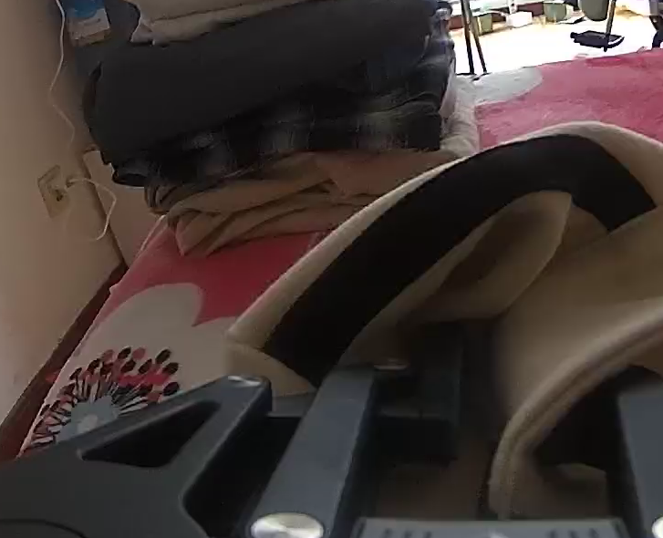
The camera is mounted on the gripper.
Can you tell how far the surface at (314, 239) is from the camera? Answer: approximately 0.466 metres
Which is the more distant of the surface at (42, 337) and the surface at (411, 250)? Answer: the surface at (42, 337)
I want to know how far the surface at (536, 22) is from the surface at (170, 88). Answer: approximately 2.737 metres
Give the depth of the surface at (170, 88) relative to the camera. Answer: approximately 0.458 metres
Range to the surface at (536, 22)? Answer: approximately 2.807 metres
